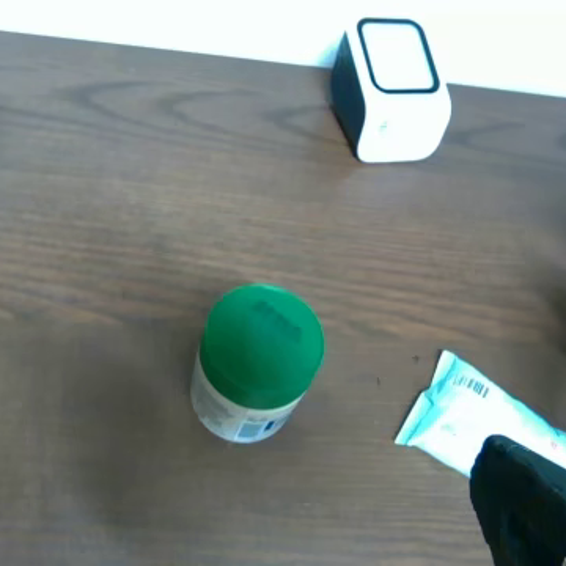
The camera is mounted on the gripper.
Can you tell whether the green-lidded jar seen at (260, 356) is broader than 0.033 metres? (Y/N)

Y.

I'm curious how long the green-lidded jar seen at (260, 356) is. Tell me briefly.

Taking its longest dimension, the green-lidded jar seen at (260, 356) measures about 0.099 metres.

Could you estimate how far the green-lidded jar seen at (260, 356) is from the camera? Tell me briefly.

The green-lidded jar seen at (260, 356) lies at roughly 0.265 metres from the camera.

